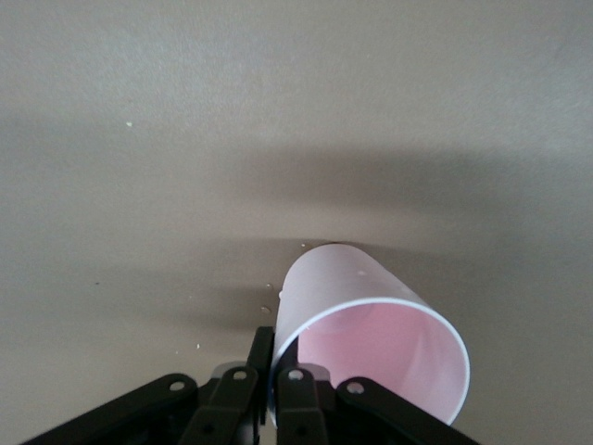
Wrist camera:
measured depth of the spot at (415, 44): 0.180 meters
cup (x, y): (371, 343)
